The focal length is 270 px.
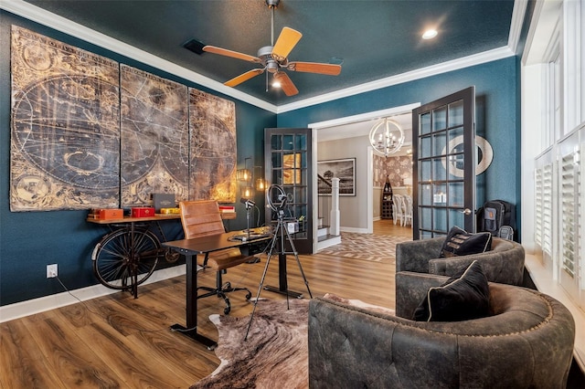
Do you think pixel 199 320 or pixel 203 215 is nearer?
pixel 199 320

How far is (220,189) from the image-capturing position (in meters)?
4.38

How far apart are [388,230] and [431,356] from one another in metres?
7.53

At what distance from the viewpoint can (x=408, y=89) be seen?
4066mm

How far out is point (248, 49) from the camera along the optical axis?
330 centimetres

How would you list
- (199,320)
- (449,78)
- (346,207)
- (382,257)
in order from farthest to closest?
(346,207)
(382,257)
(449,78)
(199,320)

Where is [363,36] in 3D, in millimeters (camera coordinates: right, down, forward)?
(803, -1797, 3068)

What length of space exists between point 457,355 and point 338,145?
7872mm

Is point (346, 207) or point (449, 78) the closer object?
point (449, 78)

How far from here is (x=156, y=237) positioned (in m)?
3.32

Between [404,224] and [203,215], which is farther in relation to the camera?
[404,224]

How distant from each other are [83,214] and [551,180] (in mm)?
4114

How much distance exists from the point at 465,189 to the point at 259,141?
349 centimetres

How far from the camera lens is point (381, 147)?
5.98 metres

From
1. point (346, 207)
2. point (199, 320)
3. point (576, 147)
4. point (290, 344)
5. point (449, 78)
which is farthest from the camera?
point (346, 207)

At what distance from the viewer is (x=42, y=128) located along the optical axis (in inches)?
103

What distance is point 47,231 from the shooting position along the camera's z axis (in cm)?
268

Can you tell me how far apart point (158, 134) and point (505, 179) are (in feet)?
14.4

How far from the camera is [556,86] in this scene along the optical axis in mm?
2398

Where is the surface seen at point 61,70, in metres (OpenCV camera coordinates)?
(-2.34, -1.26, 2.74)

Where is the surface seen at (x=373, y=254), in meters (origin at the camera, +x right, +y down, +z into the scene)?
(1.45, 1.07, 4.85)

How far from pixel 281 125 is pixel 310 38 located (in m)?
2.53

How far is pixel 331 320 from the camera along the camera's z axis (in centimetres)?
98
